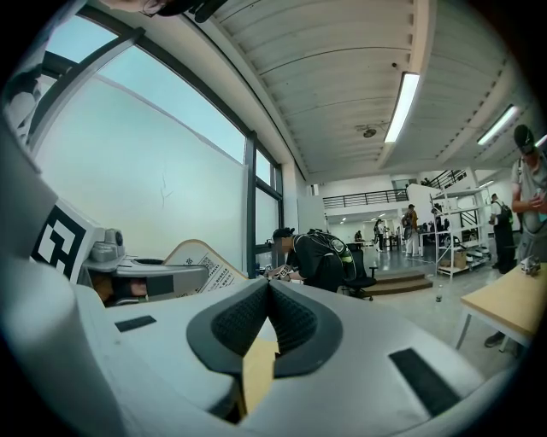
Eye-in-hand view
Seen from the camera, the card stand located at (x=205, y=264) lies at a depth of 5.8 in.
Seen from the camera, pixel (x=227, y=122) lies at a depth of 48.5 in.
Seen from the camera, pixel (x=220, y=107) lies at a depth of 41.8 in.
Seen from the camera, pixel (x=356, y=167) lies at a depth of 105.0 in.
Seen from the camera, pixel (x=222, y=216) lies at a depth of 43.1 in.
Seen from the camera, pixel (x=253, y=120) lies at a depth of 53.4 in.
